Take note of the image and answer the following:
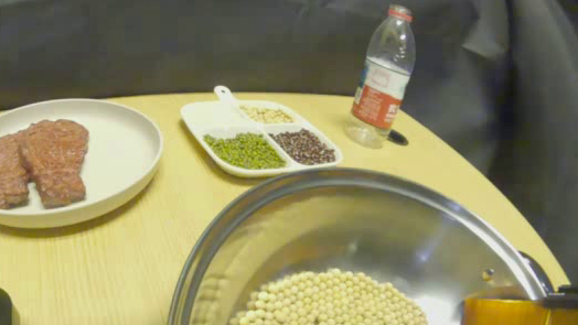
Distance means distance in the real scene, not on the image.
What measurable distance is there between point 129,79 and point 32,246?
327 mm

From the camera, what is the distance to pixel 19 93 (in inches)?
14.47

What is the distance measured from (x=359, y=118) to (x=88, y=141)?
1.169 ft

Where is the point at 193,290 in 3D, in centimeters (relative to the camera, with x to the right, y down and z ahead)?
(-3.8, 6.1, 13.6)

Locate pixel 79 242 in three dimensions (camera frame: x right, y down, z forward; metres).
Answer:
(-0.155, 0.068, 0.224)

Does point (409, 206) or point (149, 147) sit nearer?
point (409, 206)

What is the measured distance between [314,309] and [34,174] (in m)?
0.264

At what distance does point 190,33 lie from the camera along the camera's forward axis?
461 millimetres

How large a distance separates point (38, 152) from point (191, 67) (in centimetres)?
28.6

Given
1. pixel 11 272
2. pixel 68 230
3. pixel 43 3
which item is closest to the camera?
pixel 11 272

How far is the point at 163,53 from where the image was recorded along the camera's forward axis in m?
0.459

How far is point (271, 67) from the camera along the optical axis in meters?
0.569

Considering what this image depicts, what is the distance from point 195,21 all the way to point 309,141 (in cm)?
24.0

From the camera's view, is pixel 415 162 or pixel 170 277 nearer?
pixel 170 277

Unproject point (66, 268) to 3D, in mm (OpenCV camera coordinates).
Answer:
(-153, 84, 200)

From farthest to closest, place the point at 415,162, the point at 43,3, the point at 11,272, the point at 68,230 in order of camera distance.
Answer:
1. the point at 415,162
2. the point at 43,3
3. the point at 68,230
4. the point at 11,272

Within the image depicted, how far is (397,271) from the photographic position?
0.266 metres

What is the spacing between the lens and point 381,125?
19.14 inches

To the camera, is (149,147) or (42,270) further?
(149,147)

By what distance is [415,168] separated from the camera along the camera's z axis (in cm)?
50.2

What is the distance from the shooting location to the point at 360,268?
0.858ft

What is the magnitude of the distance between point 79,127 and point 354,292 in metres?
0.330

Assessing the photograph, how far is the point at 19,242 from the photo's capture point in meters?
0.203
